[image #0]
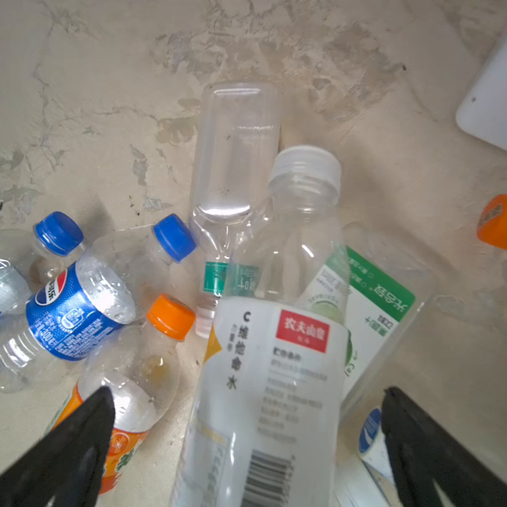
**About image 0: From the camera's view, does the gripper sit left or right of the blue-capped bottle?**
right

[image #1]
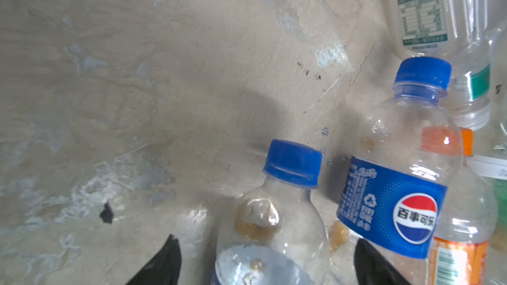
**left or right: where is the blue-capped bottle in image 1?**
right

